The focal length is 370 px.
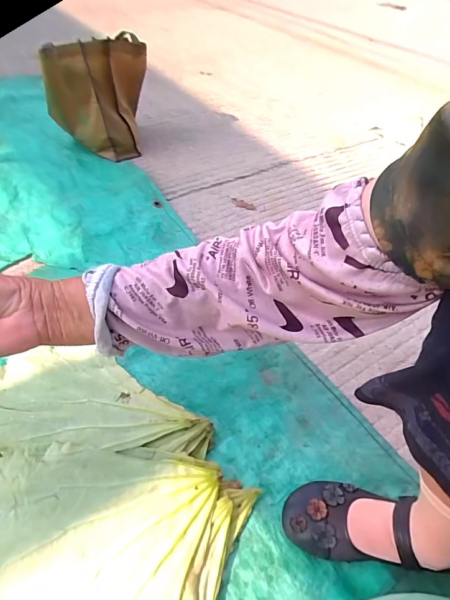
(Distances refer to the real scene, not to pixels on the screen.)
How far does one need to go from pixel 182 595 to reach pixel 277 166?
1.07m

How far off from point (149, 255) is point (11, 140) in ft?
2.25

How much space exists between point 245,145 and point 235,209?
1.181 ft

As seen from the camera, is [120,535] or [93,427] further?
[93,427]

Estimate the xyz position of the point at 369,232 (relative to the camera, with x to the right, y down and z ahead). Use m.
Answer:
(0.088, -0.041, 0.223)

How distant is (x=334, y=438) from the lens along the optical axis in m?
0.55

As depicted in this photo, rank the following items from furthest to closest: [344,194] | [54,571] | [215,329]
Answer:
1. [54,571]
2. [215,329]
3. [344,194]

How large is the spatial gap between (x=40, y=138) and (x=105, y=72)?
1.032 ft

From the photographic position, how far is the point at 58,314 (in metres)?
0.32

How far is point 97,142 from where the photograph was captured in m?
1.06

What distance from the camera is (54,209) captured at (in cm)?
87.7

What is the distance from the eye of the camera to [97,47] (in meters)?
0.94

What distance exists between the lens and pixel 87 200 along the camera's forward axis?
90.6cm

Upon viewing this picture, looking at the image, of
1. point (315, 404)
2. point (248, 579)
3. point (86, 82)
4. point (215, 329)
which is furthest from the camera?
point (86, 82)

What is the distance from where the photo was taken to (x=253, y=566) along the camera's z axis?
43.4 cm

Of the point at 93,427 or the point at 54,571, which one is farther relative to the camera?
the point at 93,427

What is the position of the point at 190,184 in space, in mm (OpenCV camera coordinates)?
(-95, -319, 1010)

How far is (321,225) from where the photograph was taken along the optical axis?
0.828 ft

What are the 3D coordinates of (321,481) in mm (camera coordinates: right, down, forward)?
(130, 245, 492)

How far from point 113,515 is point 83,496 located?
0.04m

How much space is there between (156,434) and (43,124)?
3.730 feet

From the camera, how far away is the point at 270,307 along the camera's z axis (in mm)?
313
